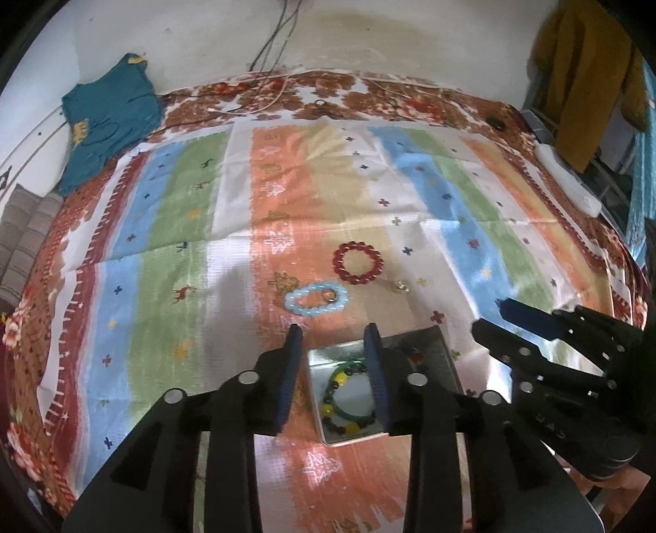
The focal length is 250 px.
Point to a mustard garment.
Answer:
[586,74]

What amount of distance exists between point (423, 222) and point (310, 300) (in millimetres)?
236

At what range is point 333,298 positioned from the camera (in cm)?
32.5

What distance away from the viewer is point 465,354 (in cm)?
27.7

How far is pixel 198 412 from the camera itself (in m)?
0.06

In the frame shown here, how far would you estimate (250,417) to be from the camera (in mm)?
65

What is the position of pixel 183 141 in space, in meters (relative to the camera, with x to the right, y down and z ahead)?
(-0.397, -0.343, 0.522)

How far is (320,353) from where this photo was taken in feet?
0.75

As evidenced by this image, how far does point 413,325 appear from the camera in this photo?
0.31 metres

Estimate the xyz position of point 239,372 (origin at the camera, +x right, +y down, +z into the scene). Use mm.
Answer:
(-103, 112, 249)

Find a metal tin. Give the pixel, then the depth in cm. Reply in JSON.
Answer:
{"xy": [434, 348], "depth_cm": 23.9}

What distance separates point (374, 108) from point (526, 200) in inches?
22.00

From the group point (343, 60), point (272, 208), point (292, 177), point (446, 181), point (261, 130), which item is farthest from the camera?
point (343, 60)

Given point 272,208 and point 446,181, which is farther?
point 446,181

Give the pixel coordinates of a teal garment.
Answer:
[108,118]

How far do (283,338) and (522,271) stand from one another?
444 mm

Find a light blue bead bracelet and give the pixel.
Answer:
(316, 298)

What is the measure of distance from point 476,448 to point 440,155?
2.262 ft

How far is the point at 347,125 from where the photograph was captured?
23.99 inches

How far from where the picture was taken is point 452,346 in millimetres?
288

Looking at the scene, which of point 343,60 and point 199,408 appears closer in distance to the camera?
point 199,408

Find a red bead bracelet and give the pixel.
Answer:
[357, 263]

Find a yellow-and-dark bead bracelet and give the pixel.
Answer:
(342, 403)
